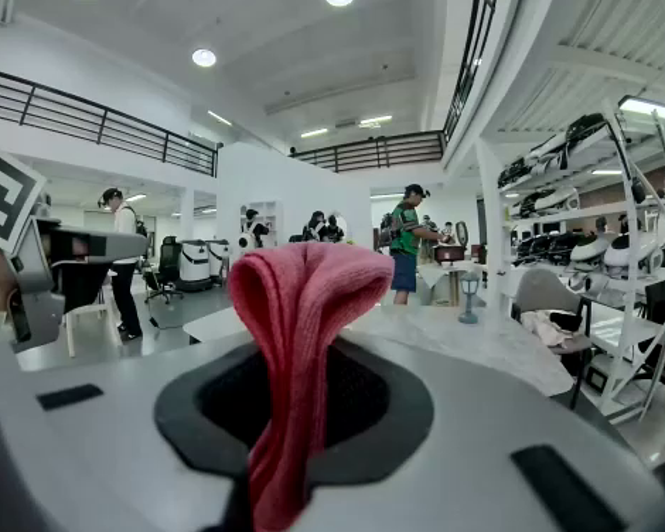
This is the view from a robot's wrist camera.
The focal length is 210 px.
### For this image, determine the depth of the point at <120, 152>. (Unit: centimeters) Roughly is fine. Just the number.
235

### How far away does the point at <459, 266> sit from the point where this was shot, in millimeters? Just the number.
2179

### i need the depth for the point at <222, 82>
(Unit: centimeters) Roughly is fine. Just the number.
416

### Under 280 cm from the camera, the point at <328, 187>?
No

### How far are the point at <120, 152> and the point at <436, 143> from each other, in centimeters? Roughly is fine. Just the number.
707

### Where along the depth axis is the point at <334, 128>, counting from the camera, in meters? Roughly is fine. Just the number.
6.64

